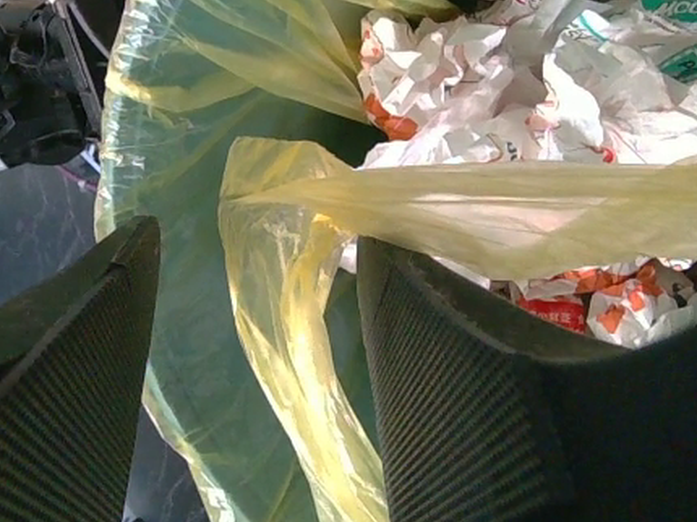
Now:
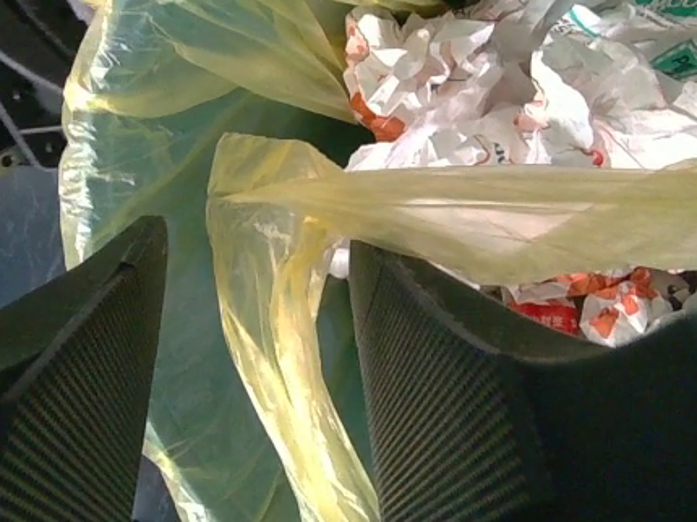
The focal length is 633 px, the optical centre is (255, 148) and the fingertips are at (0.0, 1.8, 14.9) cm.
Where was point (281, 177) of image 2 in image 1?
[290, 177]
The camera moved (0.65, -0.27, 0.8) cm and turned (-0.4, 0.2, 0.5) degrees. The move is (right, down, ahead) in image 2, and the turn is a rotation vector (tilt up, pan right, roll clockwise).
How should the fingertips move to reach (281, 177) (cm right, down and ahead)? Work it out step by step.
Same point in image 1: (290, 177)
Lens distortion: small
Without the rotation = (290, 177) rotated by (0.4, -0.2, -0.5) degrees = (288, 172)
Parallax in x = 288 - 281 = 7 px, too small to triangulate
Estimated depth ≈ 14.5 cm
Right of the camera = (x - centre x) × depth / focal length = (281 - 255) × 14.5 / 633 = 0.6 cm
Down from the camera = (y - centre y) × depth / focal length = (177 - 148) × 14.5 / 633 = 0.7 cm
From the fingertips = (right, down, depth) - fingertips = (0.6, 0.7, 14.5) - (0.0, 1.8, 14.9) = (0.6, -1.1, -0.4) cm
Between the fingers? maybe
